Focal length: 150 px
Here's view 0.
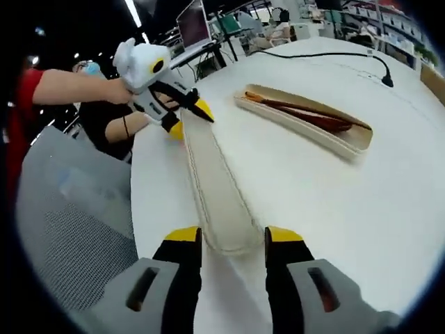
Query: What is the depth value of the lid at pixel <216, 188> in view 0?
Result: about 15.4 centimetres
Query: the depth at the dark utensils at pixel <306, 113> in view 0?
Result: about 18.5 centimetres
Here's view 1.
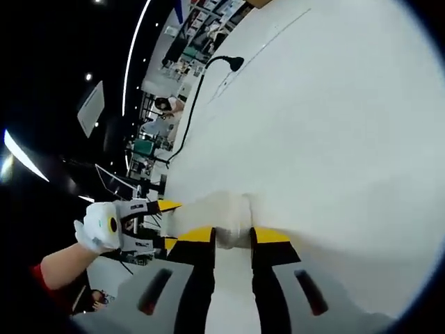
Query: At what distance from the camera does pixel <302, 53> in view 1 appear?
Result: about 12.7 centimetres
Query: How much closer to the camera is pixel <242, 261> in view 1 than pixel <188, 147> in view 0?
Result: 8.6 centimetres
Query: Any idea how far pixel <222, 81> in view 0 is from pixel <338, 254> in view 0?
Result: about 45.9 centimetres
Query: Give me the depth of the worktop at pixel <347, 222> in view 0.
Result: about 9.4 centimetres
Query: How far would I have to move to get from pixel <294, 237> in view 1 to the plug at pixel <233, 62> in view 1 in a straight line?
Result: about 32.3 centimetres
